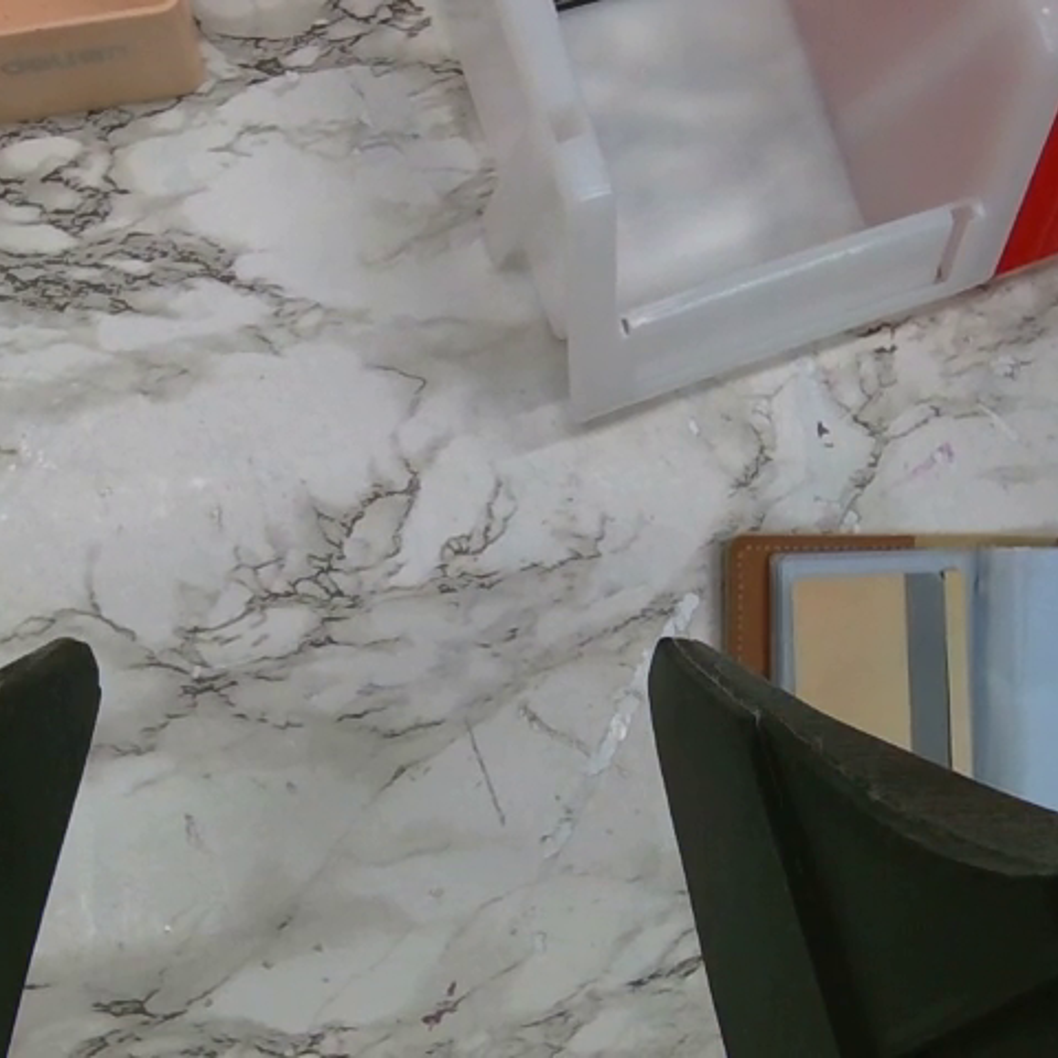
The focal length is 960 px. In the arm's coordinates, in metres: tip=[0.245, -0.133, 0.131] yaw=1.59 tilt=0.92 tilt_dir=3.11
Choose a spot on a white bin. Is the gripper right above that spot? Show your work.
White bin: pixel (768, 153)
Spot straight below the gripper: (360, 628)
Offset right in the image: about 0.118 m
Offset up in the image: about 0.138 m
Image right, in the arm's axes = (cos(yaw), sin(yaw)) = (cos(1.59), sin(1.59)) = (-0.019, 1.000)
Image up, in the arm's axes = (-sin(yaw), cos(yaw)) = (-1.000, -0.019)
Move = offset right * image right + offset up * image up = 0.118 * (-0.019, 1.000) + 0.138 * (-1.000, -0.019) = (-0.140, 0.115) m
New position = tip + move = (0.245, -0.133) + (-0.140, 0.115) = (0.105, -0.018) m
Length of the move = sqrt((-0.140)^2 + 0.115^2) = 0.181 m
Lined up (within 0.02 m)? 0.181 >= 0.02, so no
